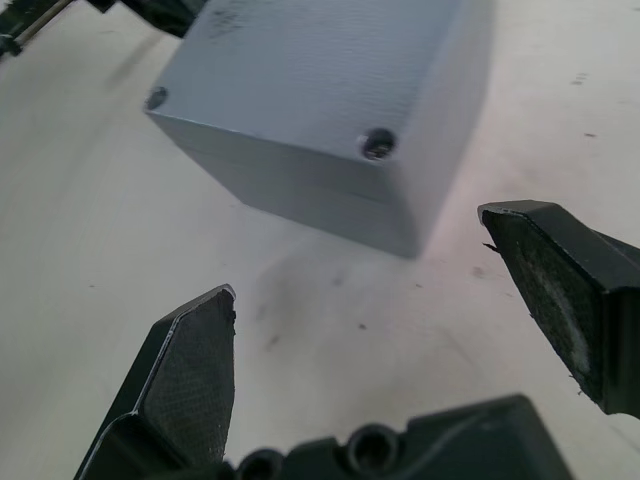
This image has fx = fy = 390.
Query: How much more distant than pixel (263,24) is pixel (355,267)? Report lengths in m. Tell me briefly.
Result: About 0.025 m further away.
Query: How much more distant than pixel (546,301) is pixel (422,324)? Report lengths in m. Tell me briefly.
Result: About 0.050 m further away.
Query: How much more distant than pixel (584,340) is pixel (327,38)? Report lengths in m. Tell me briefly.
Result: About 0.039 m further away.
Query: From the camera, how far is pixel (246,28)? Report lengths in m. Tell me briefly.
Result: Estimated at 0.120 m.
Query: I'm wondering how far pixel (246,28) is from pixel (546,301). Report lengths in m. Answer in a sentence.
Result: I get 0.111 m.
